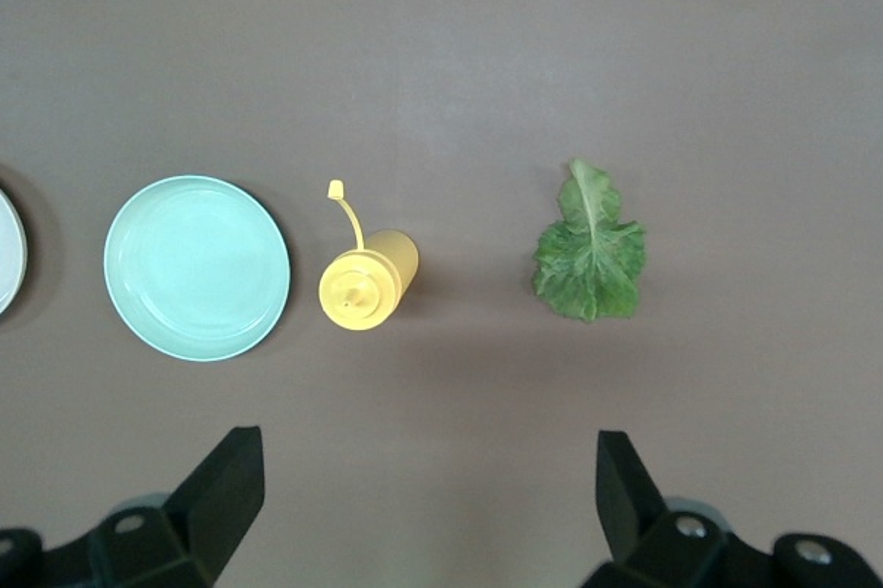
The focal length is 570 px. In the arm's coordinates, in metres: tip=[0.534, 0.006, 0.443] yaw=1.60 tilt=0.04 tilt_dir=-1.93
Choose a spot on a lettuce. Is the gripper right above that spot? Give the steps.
Lettuce: pixel (591, 257)
Where the gripper would land: (473, 252)
Error right in the picture ≈ 0.123 m
Error up in the picture ≈ -0.006 m
Picture right, in the arm's axes = (cos(yaw), sin(yaw)) = (cos(1.60), sin(1.60)) = (-0.029, 1.000)
Picture up, in the arm's axes = (-sin(yaw), cos(yaw)) = (-1.000, -0.029)
Move = error right × picture right + error up × picture up = 0.123 × (-0.029, 1.000) + (-0.006) × (-1.000, -0.029) = (0.002, 0.123) m
Target = tip + move = (0.534, 0.006) + (0.002, 0.123) = (0.536, 0.129) m
Length of the move = √(0.002² + 0.123²) = 0.123 m
Lined up (within 0.02 m)? 0.123 ≥ 0.02, so no
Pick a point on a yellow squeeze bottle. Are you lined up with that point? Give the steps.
Yellow squeeze bottle: pixel (363, 283)
Where the gripper would land: (473, 252)
Error right in the picture ≈ -0.080 m
Error up in the picture ≈ -0.002 m
Picture right, in the arm's axes = (cos(yaw), sin(yaw)) = (cos(1.60), sin(1.60)) = (-0.029, 1.000)
Picture up, in the arm's axes = (-sin(yaw), cos(yaw)) = (-1.000, -0.029)
Move = error right × picture right + error up × picture up = -0.080 × (-0.029, 1.000) + (-0.002) × (-1.000, -0.029) = (0.004, -0.080) m
Target = tip + move = (0.534, 0.006) + (0.004, -0.080) = (0.538, -0.074) m
Length of the move = √(0.004² + (-0.080)²) = 0.080 m
Lined up (within 0.02 m)? 0.080 ≥ 0.02, so no
